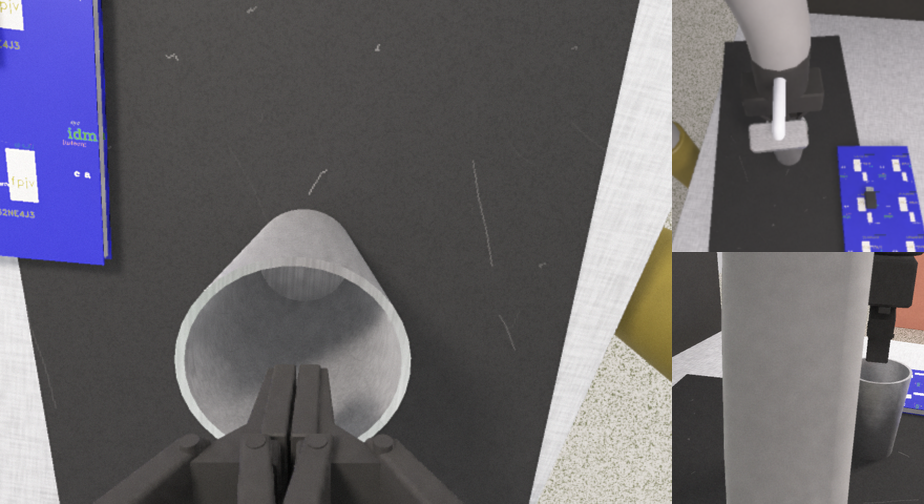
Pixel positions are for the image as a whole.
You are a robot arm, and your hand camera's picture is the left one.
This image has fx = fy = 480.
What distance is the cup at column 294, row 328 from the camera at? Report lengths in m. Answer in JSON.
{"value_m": 0.244}
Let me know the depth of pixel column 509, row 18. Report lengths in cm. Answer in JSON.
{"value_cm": 23.0}
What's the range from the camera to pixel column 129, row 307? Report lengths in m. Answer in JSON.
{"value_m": 0.271}
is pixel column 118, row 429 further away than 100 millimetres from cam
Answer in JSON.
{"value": true}
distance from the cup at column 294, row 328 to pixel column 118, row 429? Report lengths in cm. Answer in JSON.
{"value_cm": 14.3}
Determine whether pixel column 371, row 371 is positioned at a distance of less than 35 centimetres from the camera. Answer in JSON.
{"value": true}
